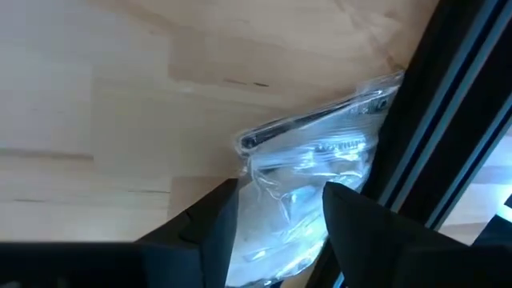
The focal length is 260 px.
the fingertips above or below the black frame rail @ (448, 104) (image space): below
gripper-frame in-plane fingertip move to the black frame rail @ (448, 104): 3.3 inches right and 1.2 inches up
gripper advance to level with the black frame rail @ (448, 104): 1.1 inches
